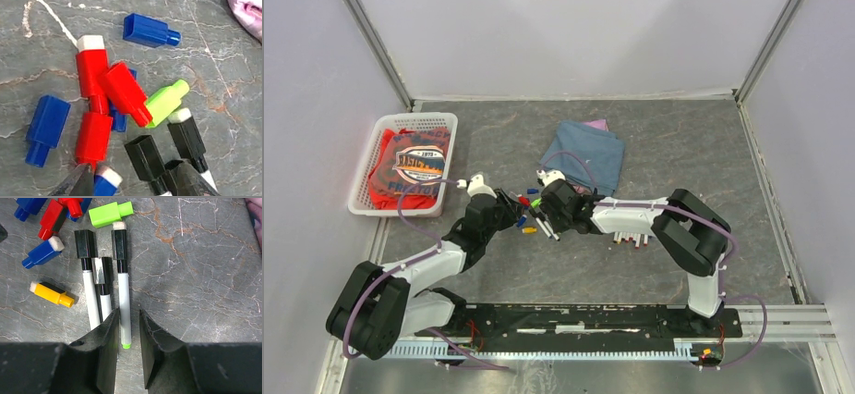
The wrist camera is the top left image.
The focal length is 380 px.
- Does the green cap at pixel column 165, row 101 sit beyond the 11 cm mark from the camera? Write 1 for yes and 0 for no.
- 1
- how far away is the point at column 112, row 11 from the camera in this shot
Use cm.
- Roughly 21.4 cm
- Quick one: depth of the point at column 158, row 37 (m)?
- Roughly 0.214 m
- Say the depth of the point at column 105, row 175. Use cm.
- Roughly 18.7 cm
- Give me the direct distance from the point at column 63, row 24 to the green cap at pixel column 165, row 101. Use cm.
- Roughly 6.9 cm
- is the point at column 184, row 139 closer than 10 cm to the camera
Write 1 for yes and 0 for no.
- 0
